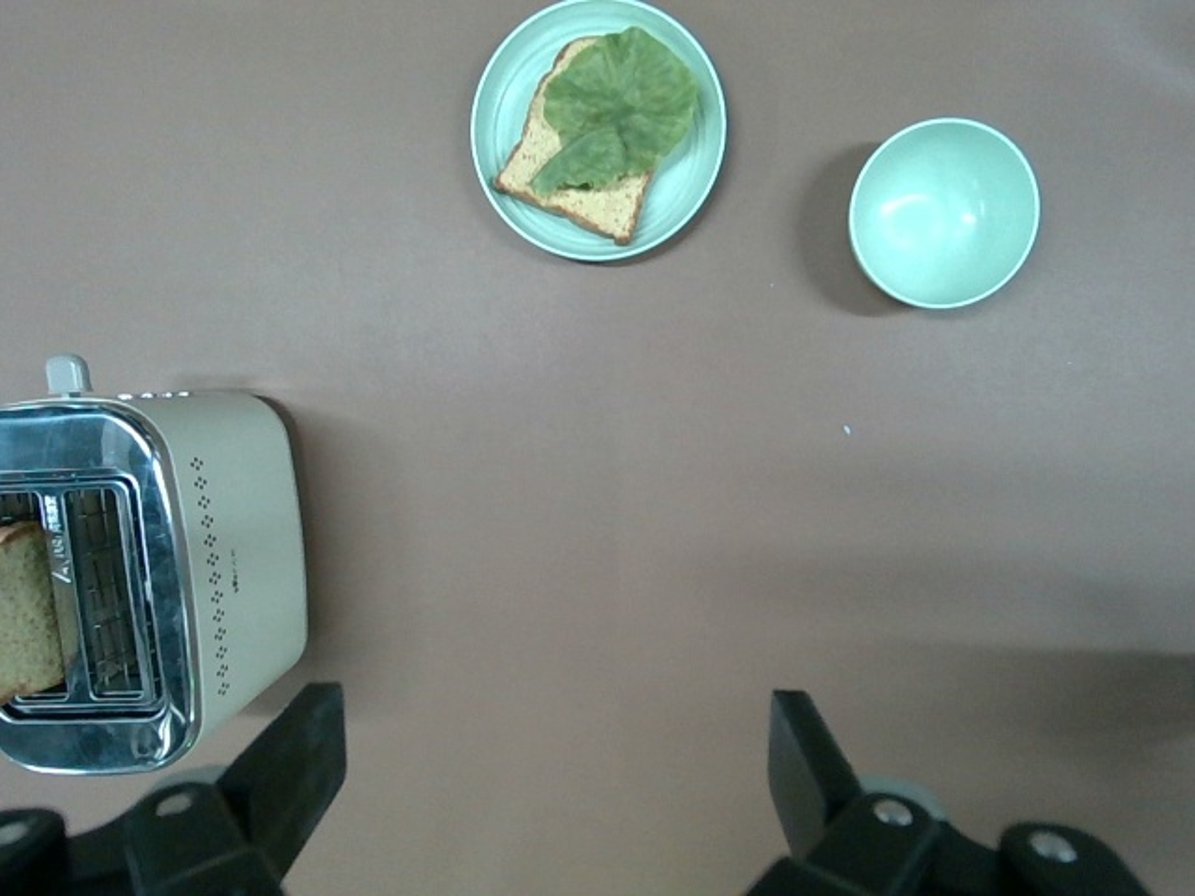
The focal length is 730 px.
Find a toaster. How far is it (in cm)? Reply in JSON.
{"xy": [159, 579], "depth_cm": 46.5}
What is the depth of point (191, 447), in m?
0.49
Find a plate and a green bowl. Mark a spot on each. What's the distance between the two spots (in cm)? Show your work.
Plate: at (699, 172), depth ≈ 56.6 cm
Green bowl: at (941, 211), depth ≈ 56.0 cm
Offset in the image plane ≈ 19.1 cm
Depth offset = 56.6 - 56.0 = 0.6 cm
Distance = √(offset in the image plane² + depth offset²) = √(19.1² + 0.6²) = 19.1 cm
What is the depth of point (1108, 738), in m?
0.61
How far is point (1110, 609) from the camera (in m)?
0.60
